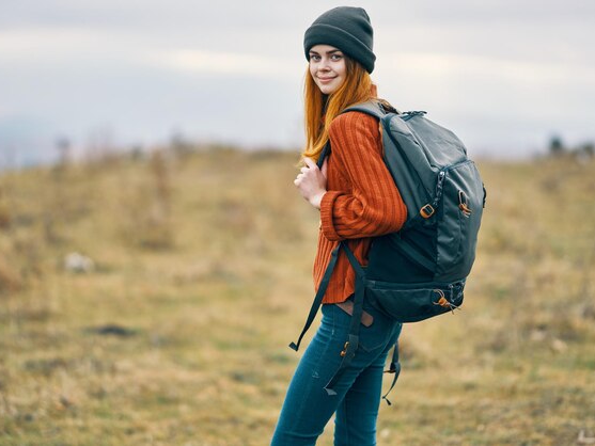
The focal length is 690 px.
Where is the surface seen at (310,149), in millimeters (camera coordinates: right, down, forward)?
(48, -273, 2568)

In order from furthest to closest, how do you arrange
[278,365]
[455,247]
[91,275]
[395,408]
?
[91,275], [278,365], [395,408], [455,247]

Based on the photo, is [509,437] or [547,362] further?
[547,362]

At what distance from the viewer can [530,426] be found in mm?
4302

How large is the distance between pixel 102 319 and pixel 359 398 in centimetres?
505

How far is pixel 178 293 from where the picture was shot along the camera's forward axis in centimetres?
830

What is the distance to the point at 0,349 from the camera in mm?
5991

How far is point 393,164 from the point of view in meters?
2.27

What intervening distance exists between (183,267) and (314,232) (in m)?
3.39

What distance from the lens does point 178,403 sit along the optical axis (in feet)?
16.8

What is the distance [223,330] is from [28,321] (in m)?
1.96

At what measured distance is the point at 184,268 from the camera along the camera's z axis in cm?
925

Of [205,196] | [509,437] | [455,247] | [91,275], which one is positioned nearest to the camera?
[455,247]

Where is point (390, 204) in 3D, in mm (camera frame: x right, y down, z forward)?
(303, -61, 2241)

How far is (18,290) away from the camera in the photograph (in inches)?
301

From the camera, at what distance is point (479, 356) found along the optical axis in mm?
5918

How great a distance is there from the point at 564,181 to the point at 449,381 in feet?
32.4

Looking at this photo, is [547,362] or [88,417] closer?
[88,417]

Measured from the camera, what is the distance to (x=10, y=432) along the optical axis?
433 cm

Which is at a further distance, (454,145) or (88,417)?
(88,417)

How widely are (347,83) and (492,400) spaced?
318 cm

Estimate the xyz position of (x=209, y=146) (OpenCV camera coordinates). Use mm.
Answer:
(-2434, -2123, 19166)

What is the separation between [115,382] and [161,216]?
20.0 feet
